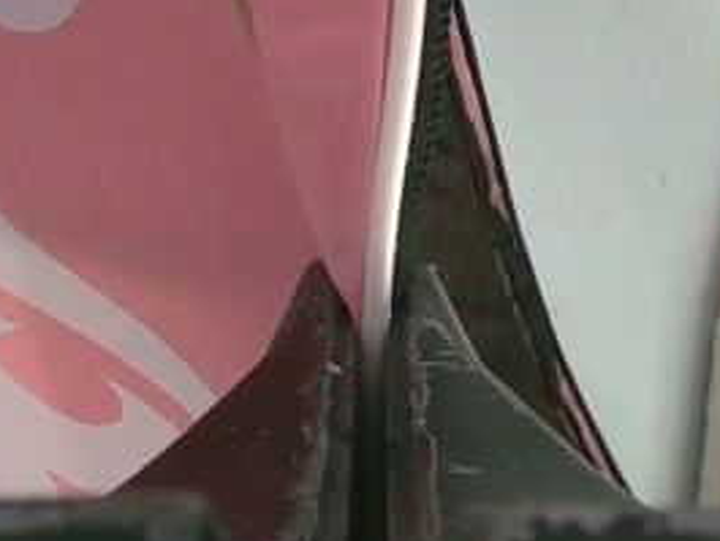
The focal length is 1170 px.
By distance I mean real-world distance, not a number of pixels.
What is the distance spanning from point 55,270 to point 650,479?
0.29 meters

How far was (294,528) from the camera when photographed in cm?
7.2

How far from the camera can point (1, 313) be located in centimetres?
22.5

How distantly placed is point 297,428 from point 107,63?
11.1 cm

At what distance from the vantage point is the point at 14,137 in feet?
0.67

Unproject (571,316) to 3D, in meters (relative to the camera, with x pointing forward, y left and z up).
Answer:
(0.411, -0.074, -0.015)

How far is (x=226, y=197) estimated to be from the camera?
0.585ft

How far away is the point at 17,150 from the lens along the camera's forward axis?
0.21m

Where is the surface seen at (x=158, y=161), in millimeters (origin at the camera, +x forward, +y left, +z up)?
(188, 32, 18)

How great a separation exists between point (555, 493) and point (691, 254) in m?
0.39

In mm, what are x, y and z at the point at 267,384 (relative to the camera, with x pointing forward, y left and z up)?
(104, 8, -10)

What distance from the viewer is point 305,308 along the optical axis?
12.5 cm

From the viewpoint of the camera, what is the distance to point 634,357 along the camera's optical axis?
1.417ft

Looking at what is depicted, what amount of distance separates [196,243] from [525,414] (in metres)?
0.10

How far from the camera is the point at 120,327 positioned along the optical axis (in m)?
0.21

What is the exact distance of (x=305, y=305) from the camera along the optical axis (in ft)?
0.42
